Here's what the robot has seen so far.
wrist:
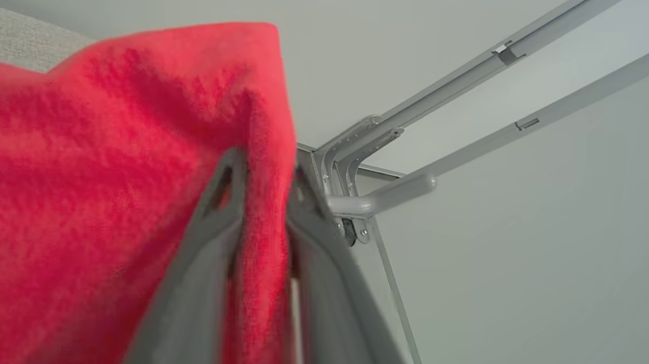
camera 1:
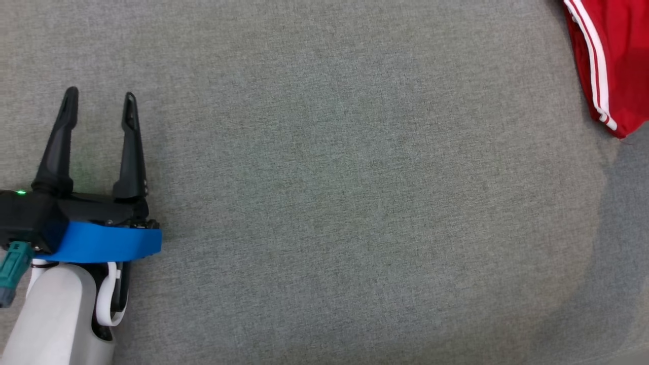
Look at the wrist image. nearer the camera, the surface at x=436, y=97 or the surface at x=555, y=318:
The surface at x=555, y=318
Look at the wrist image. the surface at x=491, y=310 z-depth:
71.8 centimetres
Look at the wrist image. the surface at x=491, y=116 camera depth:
83.8 centimetres
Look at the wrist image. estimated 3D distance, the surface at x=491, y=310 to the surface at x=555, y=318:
9.1 centimetres
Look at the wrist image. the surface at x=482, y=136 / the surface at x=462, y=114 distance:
8.3 centimetres
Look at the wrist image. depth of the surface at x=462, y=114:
83.0 centimetres
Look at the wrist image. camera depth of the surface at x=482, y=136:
88.2 centimetres
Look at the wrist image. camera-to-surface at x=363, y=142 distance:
84.6 centimetres
